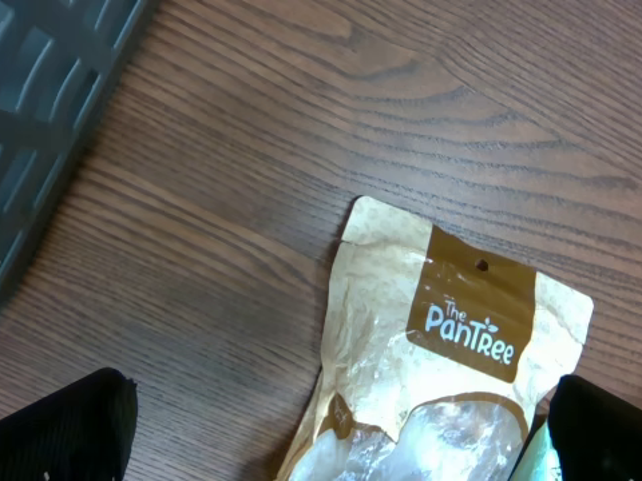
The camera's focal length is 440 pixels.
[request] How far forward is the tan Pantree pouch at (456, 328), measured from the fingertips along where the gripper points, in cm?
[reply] Around 10.3 centimeters to go.
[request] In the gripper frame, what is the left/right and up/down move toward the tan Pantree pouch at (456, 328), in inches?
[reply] Move the gripper 2.4 inches right and 2.4 inches down.
